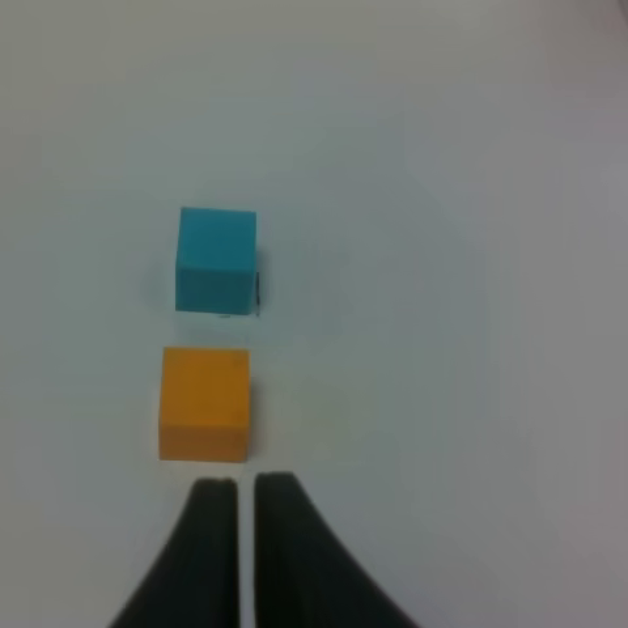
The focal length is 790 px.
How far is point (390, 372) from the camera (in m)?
0.414
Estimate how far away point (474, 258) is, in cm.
46.1
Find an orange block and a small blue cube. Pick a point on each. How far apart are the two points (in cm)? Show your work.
Orange block: at (204, 391), depth ~ 36.0 cm
Small blue cube: at (216, 242), depth ~ 41.2 cm
Offset in the image plane ~ 7.3 cm
Depth offset = 41.2 - 36.0 = 5.2 cm
Total distance = sqrt(offset in the image plane**2 + depth offset**2) = sqrt(7.3**2 + 5.2**2) = 9.0 cm
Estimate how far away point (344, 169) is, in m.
0.500
